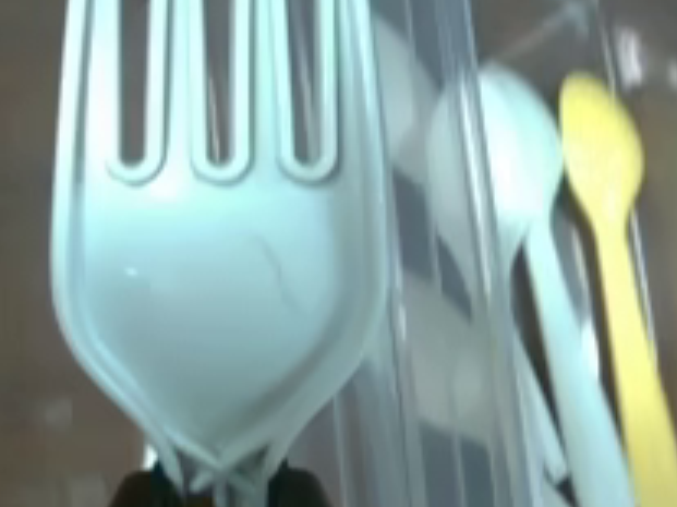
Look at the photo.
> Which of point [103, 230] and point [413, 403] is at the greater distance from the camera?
point [413, 403]
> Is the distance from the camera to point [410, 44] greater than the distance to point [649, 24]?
no
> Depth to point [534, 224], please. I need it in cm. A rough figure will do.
37cm
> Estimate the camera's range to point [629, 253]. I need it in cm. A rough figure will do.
39cm
